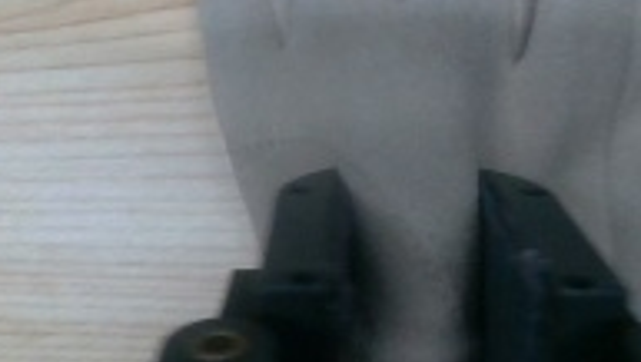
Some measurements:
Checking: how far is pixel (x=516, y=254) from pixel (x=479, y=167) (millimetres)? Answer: 21
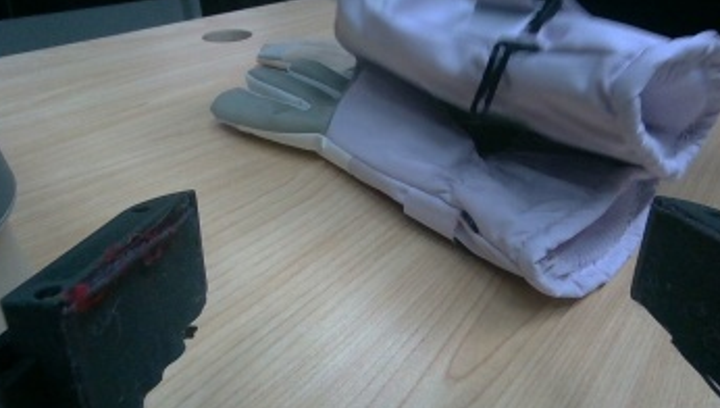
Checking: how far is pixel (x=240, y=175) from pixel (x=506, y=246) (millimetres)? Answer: 147
